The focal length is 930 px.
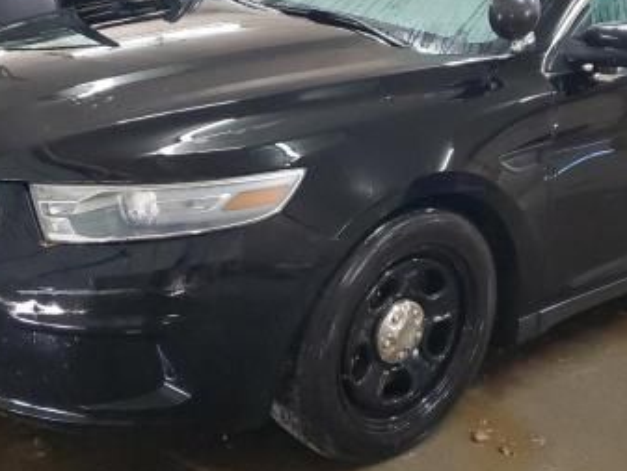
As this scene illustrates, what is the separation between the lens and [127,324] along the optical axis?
1849 millimetres

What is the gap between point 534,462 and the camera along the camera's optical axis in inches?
96.7

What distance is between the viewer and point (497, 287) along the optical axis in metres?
2.52

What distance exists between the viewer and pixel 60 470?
2286 millimetres

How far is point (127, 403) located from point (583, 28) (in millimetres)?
1549

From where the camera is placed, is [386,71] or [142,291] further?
[386,71]

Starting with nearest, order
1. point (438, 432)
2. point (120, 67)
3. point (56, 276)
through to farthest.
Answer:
point (56, 276)
point (120, 67)
point (438, 432)

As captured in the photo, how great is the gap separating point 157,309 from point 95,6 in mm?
1385

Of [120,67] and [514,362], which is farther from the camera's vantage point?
[514,362]

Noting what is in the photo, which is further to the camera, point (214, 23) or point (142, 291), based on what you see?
point (214, 23)

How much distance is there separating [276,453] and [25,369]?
2.47 feet

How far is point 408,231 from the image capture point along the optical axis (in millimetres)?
2139

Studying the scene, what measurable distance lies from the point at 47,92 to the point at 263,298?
66 centimetres

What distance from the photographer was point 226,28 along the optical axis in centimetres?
252

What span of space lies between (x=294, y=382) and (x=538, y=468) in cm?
77

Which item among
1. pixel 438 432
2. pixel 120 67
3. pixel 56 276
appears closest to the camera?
pixel 56 276

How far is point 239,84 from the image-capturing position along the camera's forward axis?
208 cm

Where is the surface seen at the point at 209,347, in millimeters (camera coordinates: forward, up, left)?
(1931, -225, 209)

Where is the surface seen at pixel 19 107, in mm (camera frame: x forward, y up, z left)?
(2009, 273, 617)

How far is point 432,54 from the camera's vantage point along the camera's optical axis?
237 centimetres

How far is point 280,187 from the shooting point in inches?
75.5

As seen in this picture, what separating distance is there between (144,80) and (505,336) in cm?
122

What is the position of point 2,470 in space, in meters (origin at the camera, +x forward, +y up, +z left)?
(2.27, -0.54, 0.72)
